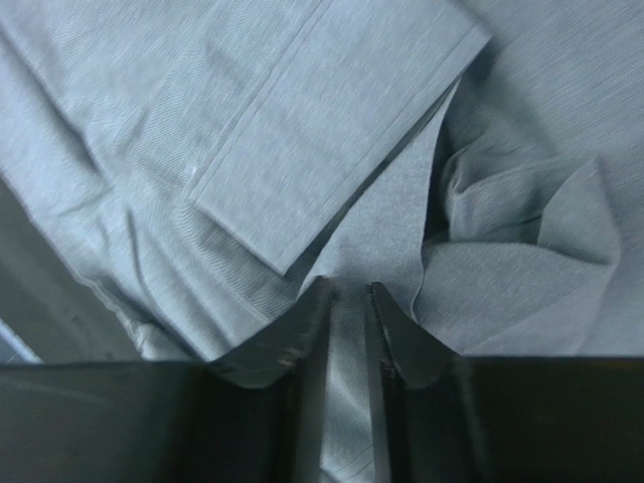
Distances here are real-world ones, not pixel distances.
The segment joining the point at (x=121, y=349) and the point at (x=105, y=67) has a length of 181 mm.
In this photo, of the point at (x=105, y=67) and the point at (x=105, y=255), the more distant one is the point at (x=105, y=255).
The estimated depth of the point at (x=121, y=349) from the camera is 299 mm.
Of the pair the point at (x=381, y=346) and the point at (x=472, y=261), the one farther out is the point at (x=472, y=261).
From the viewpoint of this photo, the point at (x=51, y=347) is 323 mm away.
